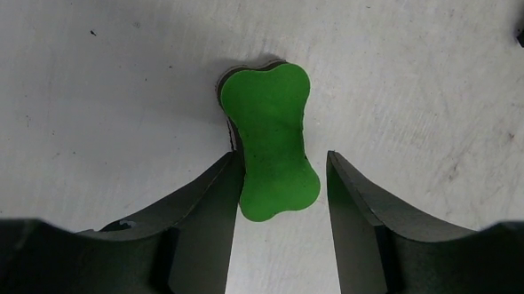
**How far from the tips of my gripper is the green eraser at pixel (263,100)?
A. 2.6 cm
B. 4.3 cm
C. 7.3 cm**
A.

